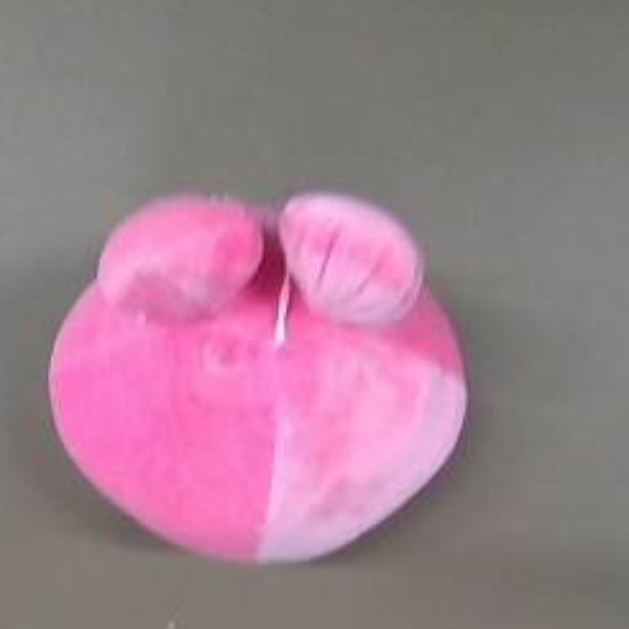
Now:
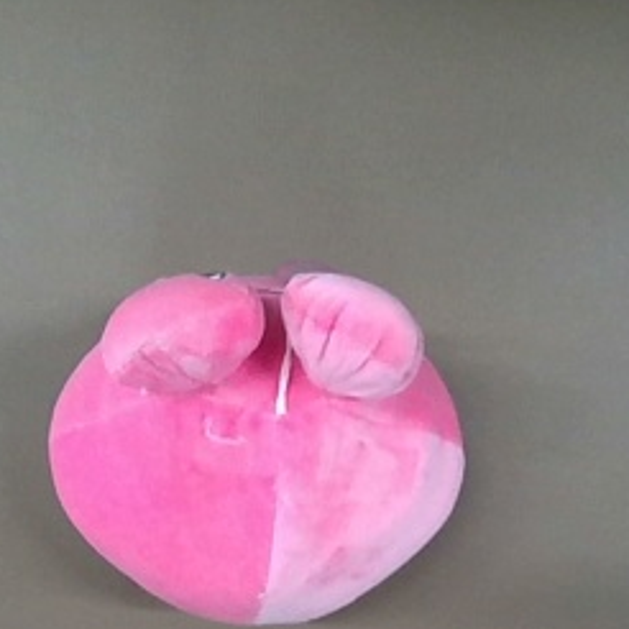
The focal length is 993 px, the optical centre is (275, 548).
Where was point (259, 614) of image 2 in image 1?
[260, 550]
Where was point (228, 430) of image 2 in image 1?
[227, 358]
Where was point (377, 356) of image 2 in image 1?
[376, 277]
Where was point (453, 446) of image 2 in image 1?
[455, 380]
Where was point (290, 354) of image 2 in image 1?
[288, 279]
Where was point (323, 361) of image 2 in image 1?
[322, 284]
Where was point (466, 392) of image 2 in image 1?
[469, 331]
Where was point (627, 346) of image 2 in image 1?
out of view
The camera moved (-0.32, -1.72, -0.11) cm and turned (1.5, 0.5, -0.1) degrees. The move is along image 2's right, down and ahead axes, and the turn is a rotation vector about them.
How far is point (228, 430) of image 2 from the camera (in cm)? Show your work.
Match in image 1: (227, 358)
Lens distortion: small
Corrected for the turn = (227, 358) rotated by (-1.5, -0.5, 0.1) degrees = (219, 385)
Parallax in y = 385 - 430 = -45 px
Pixels from centre = 385 - 548 = -163 px
Depth = (focal length * move down - pixels from centre * move ahead) / parallax = (993 * (-1.72) - (-163) * (-0.11)) / (-45) = (-1707.96 - 17.93) / (-45) = -1725.89 / (-45) = 38.4 cm
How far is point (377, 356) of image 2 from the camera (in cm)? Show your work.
Match in image 1: (376, 277)
Lens distortion: small
Corrected for the turn = (376, 277) rotated by (-1.5, -0.5, 0.1) degrees = (367, 305)
Parallax in y = 305 - 356 = -51 px
Pixels from centre = 305 - 548 = -243 px
Depth = (focal length * move down - pixels from centre * move ahead) / parallax = (993 * (-1.72) - (-243) * (-0.11)) / (-51) = (-1707.96 - 26.73) / (-51) = -1734.69 / (-51) = 34.0 cm
